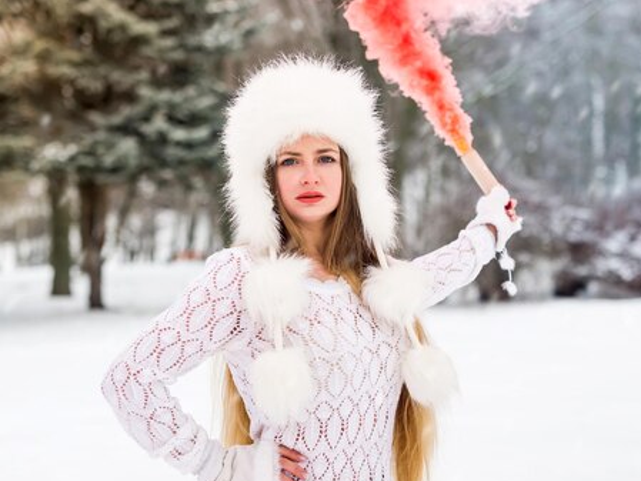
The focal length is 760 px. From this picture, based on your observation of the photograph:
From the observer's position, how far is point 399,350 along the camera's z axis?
2.31 metres

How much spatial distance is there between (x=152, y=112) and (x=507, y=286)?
45.2ft

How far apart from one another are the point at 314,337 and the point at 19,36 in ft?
49.8

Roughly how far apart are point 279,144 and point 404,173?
1553cm

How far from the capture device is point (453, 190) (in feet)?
53.0

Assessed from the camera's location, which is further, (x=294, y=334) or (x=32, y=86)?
(x=32, y=86)

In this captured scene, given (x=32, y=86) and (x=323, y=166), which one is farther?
(x=32, y=86)

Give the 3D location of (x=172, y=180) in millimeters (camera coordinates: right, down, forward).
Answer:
(-3281, -1328, 16886)

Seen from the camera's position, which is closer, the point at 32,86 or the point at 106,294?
the point at 32,86

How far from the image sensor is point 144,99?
15248 mm

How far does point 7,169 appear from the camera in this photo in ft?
47.8

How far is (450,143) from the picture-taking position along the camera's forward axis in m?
2.70

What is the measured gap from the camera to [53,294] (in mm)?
20052

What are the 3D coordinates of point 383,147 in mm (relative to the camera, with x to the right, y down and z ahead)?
(216, -319, 2601)

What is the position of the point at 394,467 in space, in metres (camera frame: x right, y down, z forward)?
(0.24, 0.74, 2.50)

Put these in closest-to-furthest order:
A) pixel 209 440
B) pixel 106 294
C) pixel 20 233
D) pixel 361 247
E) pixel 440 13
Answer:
1. pixel 209 440
2. pixel 361 247
3. pixel 440 13
4. pixel 106 294
5. pixel 20 233

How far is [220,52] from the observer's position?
52.5 feet

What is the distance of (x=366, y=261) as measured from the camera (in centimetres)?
242

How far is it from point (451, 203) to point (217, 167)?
16.3 ft

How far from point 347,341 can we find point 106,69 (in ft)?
47.2

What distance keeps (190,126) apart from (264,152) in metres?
13.9

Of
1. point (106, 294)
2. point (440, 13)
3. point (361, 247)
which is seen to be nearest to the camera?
point (361, 247)

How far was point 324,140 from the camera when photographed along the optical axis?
90.9 inches
